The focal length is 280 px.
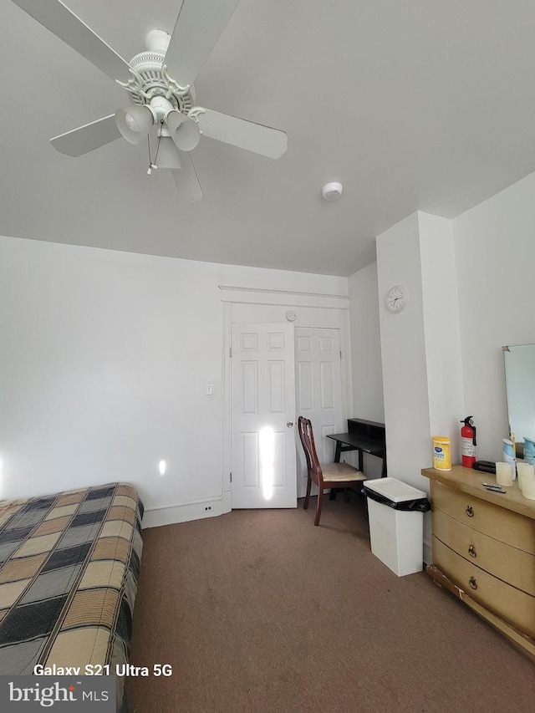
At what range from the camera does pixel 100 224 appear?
7.64 ft

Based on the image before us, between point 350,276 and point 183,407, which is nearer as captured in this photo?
point 183,407

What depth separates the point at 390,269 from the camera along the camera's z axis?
7.95 feet

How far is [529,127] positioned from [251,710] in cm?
311

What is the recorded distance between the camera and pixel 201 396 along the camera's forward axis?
299 cm

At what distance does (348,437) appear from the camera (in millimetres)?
3217

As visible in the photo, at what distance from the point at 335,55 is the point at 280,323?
229 cm

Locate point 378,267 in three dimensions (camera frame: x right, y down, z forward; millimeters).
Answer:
(1027, -829, 2555)

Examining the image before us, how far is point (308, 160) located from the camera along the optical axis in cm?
165

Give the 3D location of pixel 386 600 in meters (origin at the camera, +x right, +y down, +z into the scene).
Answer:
(0.76, 1.55, 1.75)

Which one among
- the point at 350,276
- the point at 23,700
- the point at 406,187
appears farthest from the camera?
the point at 350,276

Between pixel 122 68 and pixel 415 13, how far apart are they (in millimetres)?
1049

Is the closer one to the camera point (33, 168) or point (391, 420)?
point (33, 168)

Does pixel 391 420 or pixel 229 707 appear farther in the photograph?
pixel 391 420

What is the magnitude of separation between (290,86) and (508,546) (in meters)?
2.52

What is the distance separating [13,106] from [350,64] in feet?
5.08

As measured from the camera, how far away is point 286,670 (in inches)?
52.7

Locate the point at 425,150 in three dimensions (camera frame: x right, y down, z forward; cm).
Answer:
(91, -119, 159)

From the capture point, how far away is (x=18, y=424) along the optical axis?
243cm

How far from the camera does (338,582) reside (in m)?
1.91

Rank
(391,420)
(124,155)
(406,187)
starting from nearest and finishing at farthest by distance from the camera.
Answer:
(124,155) < (406,187) < (391,420)

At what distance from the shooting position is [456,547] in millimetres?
1748

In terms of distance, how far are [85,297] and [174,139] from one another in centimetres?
224
